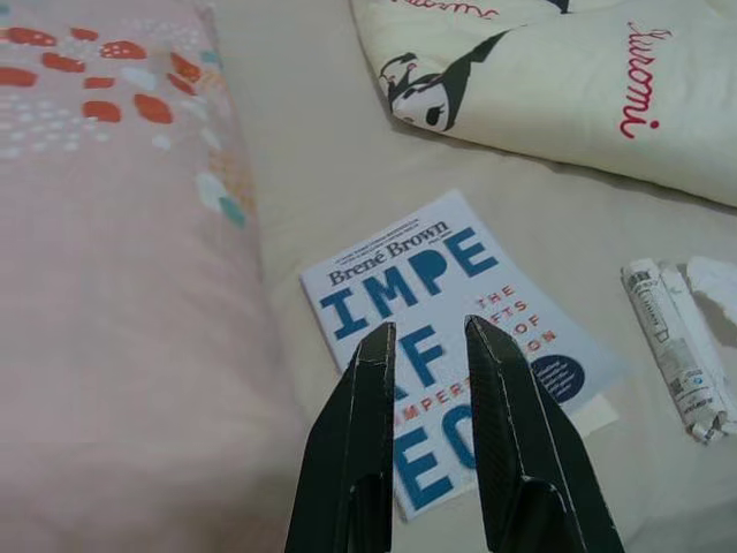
**Which of the spot at pixel (381,335) or the spot at pixel (522,59) is the shorter distance from the camera? Reply in plain English.**
Closer: the spot at pixel (381,335)

**Let me know the depth of the spot at pixel (425,292). Reply in plain English.**
I'd estimate 32.6 cm.

**Need depth of the spot at pixel (45,469) from the camera. Reply in plain English.**
About 17.2 cm from the camera.

